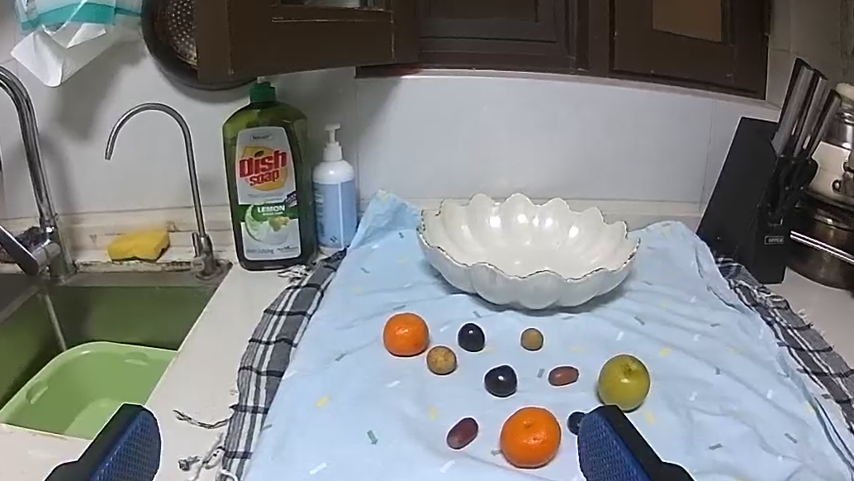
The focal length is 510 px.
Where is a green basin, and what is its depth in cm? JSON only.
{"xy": [78, 389], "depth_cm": 70.4}
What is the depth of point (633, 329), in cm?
51.0
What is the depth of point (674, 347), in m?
0.465
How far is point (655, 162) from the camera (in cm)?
72.3
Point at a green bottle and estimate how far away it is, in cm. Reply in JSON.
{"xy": [272, 203], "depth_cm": 65.4}
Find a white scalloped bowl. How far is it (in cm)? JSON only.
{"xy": [514, 251], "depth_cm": 69.6}
